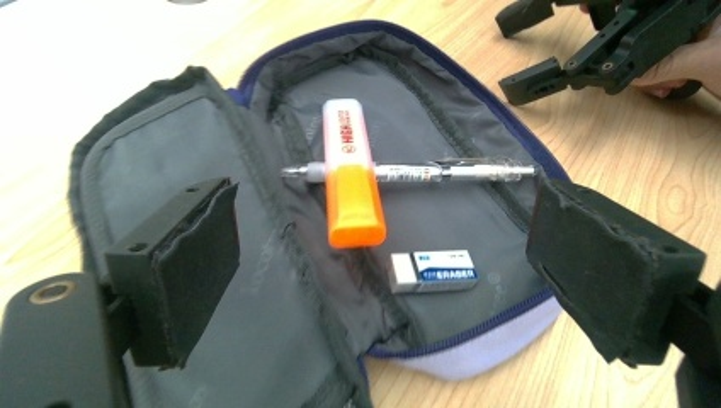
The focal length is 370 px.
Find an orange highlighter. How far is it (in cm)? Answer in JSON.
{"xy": [356, 221], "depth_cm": 15.4}
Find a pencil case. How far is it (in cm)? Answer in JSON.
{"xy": [312, 313], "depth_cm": 15.8}
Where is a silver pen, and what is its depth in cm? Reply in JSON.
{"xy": [483, 169], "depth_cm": 21.5}
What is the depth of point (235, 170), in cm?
18.9
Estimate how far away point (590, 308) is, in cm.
7.9
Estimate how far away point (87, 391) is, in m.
0.05
